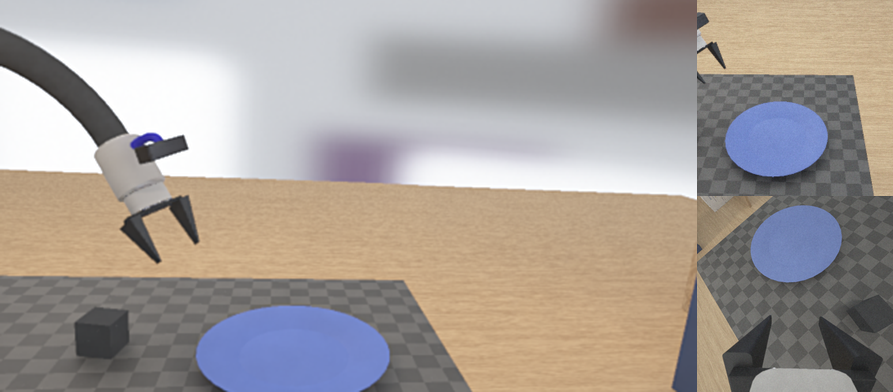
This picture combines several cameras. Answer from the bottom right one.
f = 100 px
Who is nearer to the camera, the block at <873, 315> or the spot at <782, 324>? the block at <873, 315>
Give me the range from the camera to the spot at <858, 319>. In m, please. about 0.189 meters
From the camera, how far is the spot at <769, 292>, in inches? about 9.9 inches
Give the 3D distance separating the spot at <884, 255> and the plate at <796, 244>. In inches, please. about 8.1 inches
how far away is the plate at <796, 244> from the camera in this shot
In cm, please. about 27.4 centimeters
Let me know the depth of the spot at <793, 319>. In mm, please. about 226 millimeters
